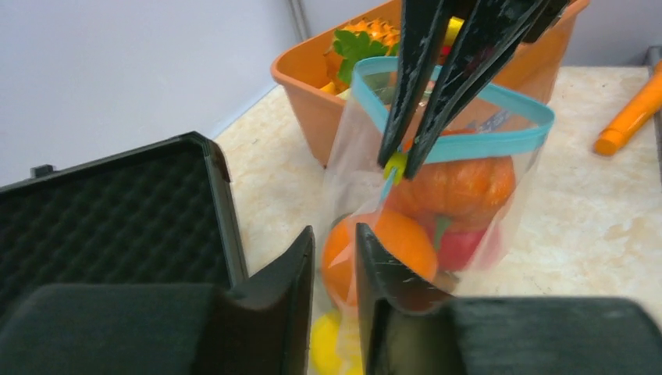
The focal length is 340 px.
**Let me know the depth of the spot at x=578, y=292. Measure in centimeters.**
Approximately 31.5 cm

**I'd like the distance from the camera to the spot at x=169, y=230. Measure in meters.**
Approximately 0.328 m

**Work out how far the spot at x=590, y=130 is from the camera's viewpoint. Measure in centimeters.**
Approximately 47.1 cm

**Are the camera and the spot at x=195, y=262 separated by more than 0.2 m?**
Yep

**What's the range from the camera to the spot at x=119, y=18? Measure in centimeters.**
Approximately 53.3 cm

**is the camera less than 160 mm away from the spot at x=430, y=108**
Yep

